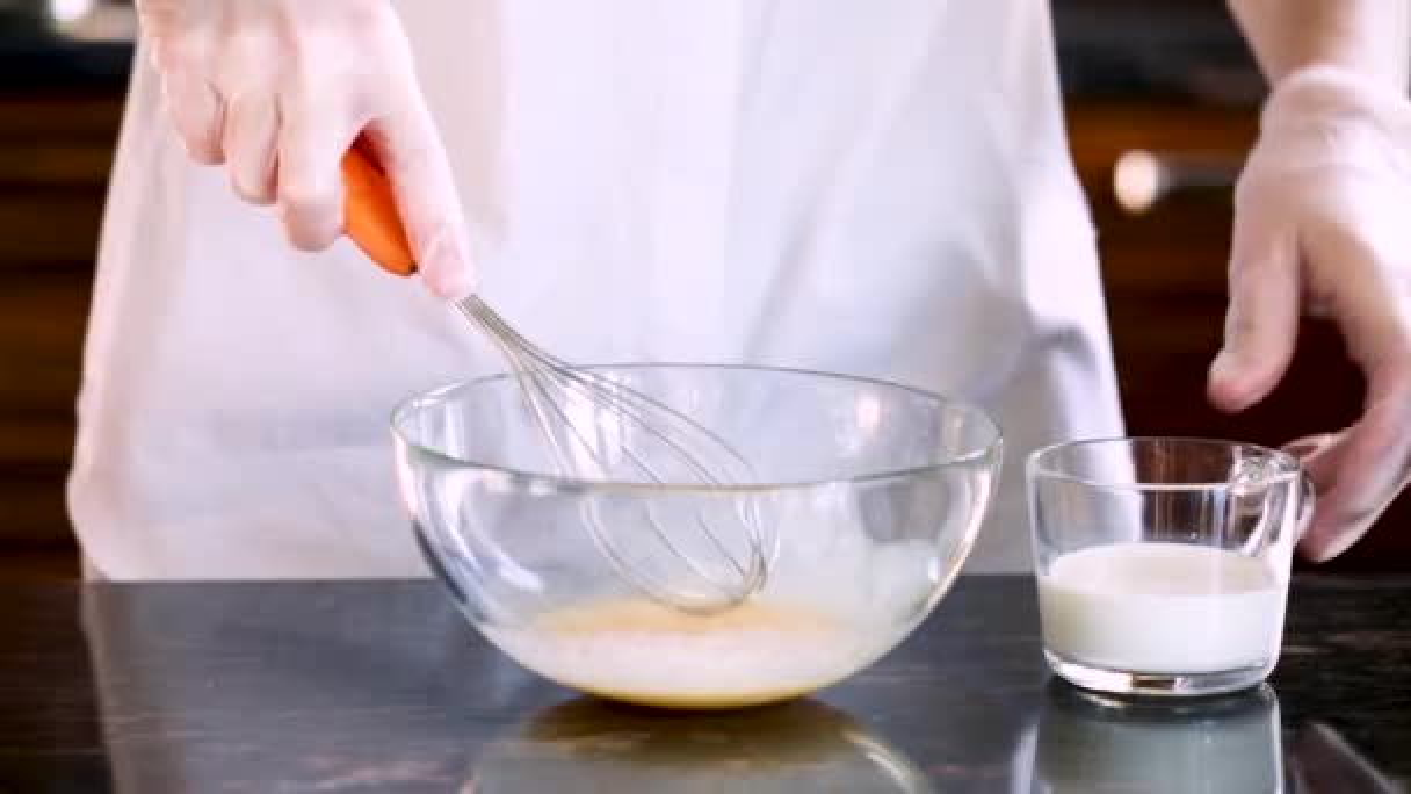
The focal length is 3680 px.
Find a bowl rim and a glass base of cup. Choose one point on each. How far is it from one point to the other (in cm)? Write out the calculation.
Bowl rim: pixel (704, 488), depth ≈ 115.4 cm
Glass base of cup: pixel (1156, 679), depth ≈ 123.8 cm
Offset in the image plane ≈ 16.6 cm
Depth offset = 123.8 - 115.4 = 8.4 cm
Distance = √(offset in the image plane² + depth offset²) = √(16.6² + 8.4²) = 18.6 cm
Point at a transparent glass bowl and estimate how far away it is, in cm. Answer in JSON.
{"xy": [811, 495], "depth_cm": 117.1}
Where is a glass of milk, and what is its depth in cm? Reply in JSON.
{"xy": [1163, 560], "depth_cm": 125.8}
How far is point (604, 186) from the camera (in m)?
1.559
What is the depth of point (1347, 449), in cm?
138.8
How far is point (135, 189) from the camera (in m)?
1.596
